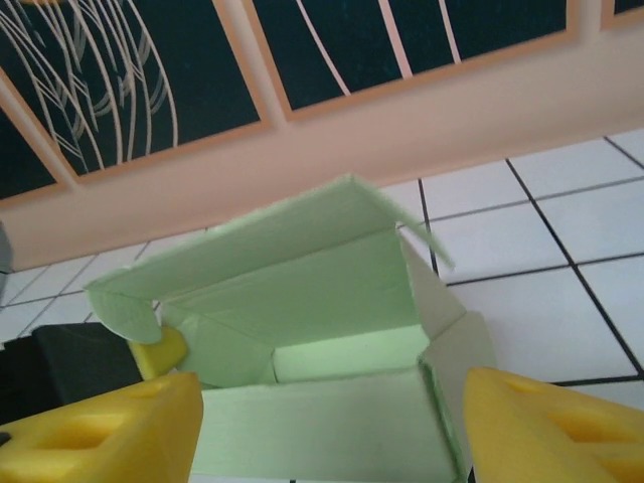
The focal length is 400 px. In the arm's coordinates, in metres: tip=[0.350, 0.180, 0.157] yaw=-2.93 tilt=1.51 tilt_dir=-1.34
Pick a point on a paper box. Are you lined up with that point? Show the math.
Paper box: pixel (332, 342)
Where the gripper would land, going straight down: below the picture
Error right in the picture ≈ -0.030 m
Error up in the picture ≈ 0.128 m
Picture right, in the arm's axes = (cos(yaw), sin(yaw)) = (cos(-2.93), sin(-2.93)) = (-0.978, -0.210)
Picture up, in the arm's axes = (-sin(yaw), cos(yaw)) = (0.210, -0.978)
Move = error right × picture right + error up × picture up = -0.030 × (-0.978, -0.210) + 0.128 × (0.210, -0.978) = (0.056, -0.119) m
Goal = tip + move = (0.350, 0.180) + (0.056, -0.119) = (0.406, 0.061) m
Length of the move = √(0.056² + (-0.119)²) = 0.132 m
Lined up (within 0.02 m)? 0.132 ≥ 0.02, so no
